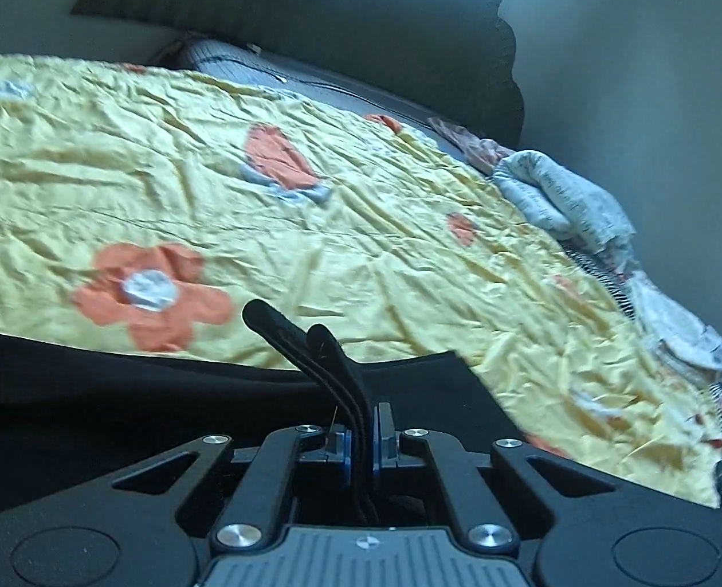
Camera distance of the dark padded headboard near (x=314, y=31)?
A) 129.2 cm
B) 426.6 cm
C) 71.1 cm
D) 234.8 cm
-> A
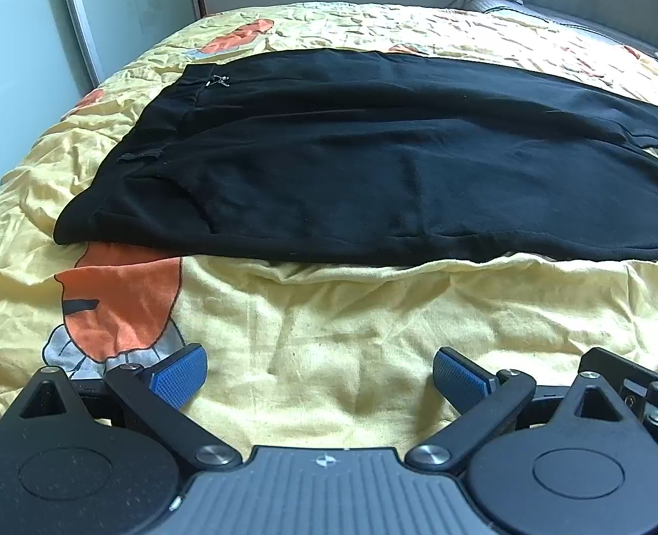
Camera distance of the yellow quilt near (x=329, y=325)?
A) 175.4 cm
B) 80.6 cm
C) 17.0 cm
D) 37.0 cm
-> C
